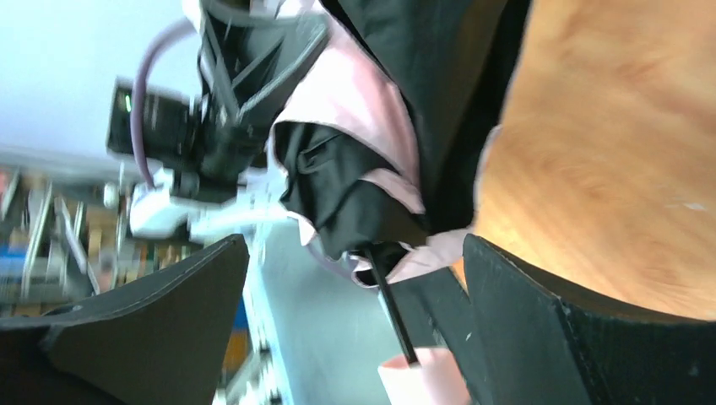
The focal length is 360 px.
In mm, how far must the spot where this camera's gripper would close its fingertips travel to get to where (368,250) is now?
35

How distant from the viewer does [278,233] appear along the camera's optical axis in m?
0.875

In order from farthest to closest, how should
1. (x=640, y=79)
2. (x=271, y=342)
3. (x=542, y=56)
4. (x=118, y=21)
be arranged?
(x=271, y=342) > (x=118, y=21) > (x=542, y=56) > (x=640, y=79)

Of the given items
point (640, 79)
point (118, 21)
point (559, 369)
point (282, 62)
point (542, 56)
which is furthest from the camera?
point (118, 21)

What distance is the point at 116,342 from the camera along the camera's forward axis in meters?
0.069

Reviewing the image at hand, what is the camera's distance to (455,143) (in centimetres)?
17.6

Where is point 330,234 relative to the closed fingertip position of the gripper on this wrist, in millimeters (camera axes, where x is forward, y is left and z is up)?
(32, 6, 1)

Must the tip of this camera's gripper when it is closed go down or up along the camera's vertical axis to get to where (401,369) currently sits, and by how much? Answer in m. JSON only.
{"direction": "down", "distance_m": 0.069}

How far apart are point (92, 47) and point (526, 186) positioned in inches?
25.68

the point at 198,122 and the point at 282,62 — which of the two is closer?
the point at 282,62

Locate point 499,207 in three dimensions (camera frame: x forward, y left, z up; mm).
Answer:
(410, -164, -8)

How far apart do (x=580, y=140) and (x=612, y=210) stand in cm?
7.4

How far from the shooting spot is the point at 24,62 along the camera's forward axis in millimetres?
539

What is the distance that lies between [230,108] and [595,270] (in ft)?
1.090

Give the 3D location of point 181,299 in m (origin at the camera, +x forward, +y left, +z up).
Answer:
(0.094, 0.045, -0.026)

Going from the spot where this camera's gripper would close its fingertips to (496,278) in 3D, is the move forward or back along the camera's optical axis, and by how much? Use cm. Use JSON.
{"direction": "back", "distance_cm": 3.8}

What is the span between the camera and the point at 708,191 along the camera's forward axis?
270mm

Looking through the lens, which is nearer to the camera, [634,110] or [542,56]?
[634,110]

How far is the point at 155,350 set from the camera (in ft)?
0.271

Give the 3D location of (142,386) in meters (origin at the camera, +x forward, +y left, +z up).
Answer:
(0.077, 0.046, -0.040)

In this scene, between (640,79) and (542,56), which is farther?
(542,56)

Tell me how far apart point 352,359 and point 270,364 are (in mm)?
319

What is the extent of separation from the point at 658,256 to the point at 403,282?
28.7cm

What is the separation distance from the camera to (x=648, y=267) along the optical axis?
11.53 inches

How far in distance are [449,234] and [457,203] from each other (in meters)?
0.018

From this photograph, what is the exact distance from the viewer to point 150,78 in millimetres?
612

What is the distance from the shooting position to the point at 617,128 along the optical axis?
0.324 meters
